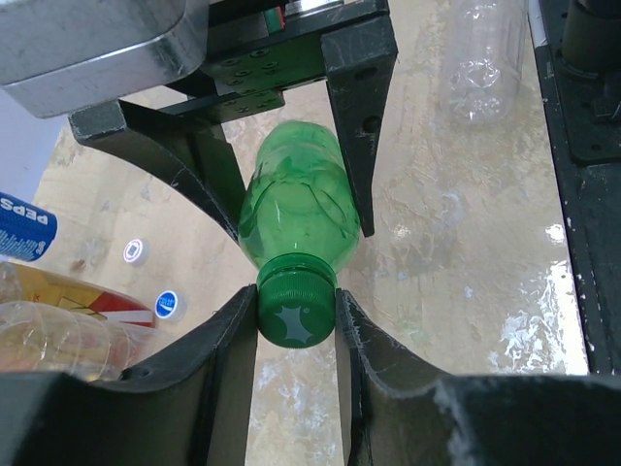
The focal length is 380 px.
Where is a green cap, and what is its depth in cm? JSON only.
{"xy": [296, 282], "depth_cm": 13.5}
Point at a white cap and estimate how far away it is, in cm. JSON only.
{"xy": [171, 306], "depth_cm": 38.1}
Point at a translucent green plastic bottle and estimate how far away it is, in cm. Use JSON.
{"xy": [301, 223], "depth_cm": 16.3}
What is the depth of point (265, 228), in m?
0.166
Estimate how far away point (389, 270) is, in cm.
32.3
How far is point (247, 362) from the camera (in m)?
0.123
